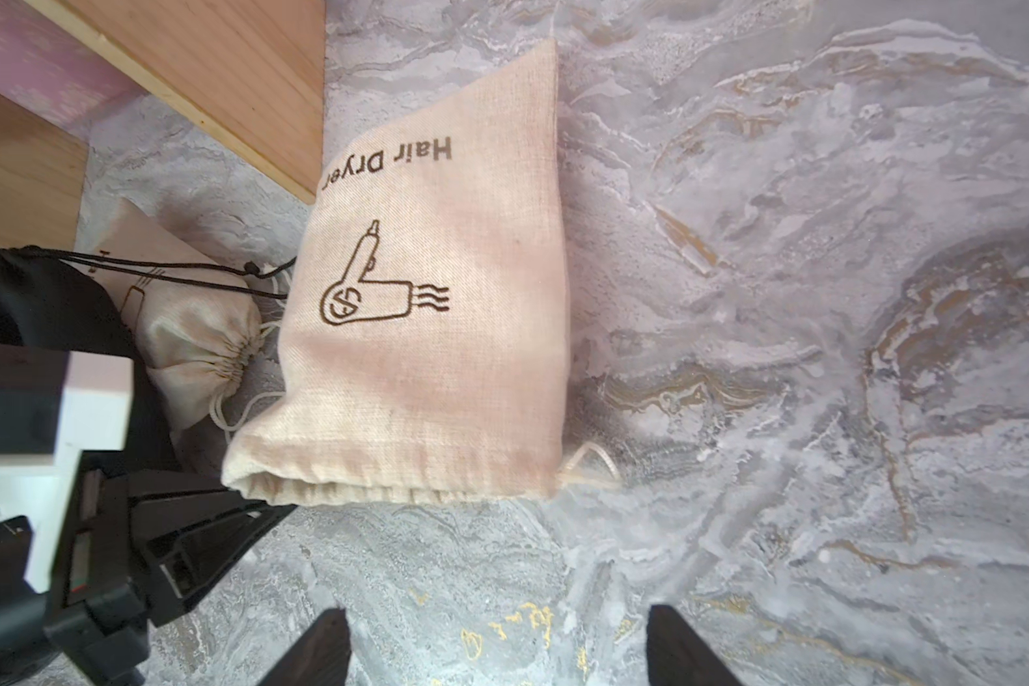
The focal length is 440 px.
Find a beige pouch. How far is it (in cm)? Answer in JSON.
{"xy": [422, 340], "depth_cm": 21.9}
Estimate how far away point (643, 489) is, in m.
0.235
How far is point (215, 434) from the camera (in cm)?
37.1
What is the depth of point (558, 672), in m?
0.236
